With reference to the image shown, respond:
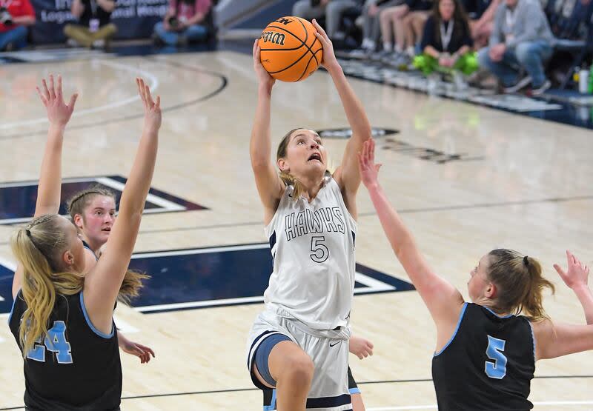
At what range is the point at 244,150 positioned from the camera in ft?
39.8

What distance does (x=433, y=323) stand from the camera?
687cm

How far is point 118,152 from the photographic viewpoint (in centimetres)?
1207

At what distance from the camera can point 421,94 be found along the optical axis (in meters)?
15.8

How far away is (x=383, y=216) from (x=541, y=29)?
11564 millimetres

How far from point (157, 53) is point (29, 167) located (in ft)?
33.8

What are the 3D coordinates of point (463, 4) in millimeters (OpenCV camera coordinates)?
(2740, -3293, 17688)

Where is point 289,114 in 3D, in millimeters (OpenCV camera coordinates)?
(-92, -1191, 14094)

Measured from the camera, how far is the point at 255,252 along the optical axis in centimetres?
841

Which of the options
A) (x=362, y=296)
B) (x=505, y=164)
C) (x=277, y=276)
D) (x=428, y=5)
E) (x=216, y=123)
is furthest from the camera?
(x=428, y=5)

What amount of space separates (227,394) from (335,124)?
26.6 ft

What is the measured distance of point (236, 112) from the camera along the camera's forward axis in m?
14.5

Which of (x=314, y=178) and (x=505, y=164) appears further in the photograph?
(x=505, y=164)

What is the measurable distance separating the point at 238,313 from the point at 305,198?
2.48 m

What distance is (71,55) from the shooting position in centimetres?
2084

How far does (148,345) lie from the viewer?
6.57 meters

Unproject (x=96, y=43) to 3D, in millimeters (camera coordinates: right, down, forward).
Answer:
(-4097, -3329, 22125)

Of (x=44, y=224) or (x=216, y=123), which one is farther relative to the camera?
(x=216, y=123)

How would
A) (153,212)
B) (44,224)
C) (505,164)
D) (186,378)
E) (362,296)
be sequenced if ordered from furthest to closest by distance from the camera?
1. (505,164)
2. (153,212)
3. (362,296)
4. (186,378)
5. (44,224)

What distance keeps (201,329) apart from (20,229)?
3168mm

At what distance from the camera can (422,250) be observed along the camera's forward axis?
835cm

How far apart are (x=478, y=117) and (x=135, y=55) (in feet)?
30.1

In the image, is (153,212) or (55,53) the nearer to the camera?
(153,212)
